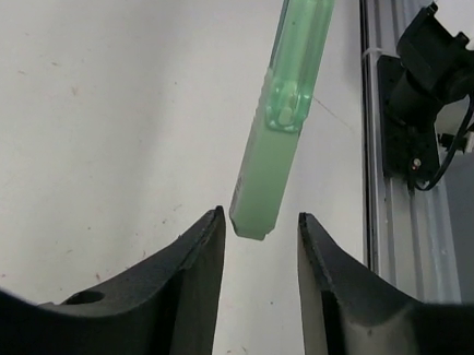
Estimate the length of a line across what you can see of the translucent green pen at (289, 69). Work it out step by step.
True span ≈ 1.2 cm
Edges: (269, 64), (317, 76)
Span in the image = √((317 − 269)² + (76 − 64)²) = 49 px
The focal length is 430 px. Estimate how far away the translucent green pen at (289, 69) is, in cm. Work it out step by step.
Depth = focal length × true span ÷ span in the image = 430 × 1.2 ÷ 49 = 10.5 cm
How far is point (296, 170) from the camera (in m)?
0.48
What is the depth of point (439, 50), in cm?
42.6
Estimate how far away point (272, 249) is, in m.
0.43
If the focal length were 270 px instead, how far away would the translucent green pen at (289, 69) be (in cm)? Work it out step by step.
Depth = focal length × true span ÷ span in the image = 270 × 1.2 ÷ 49 = 6.6 cm
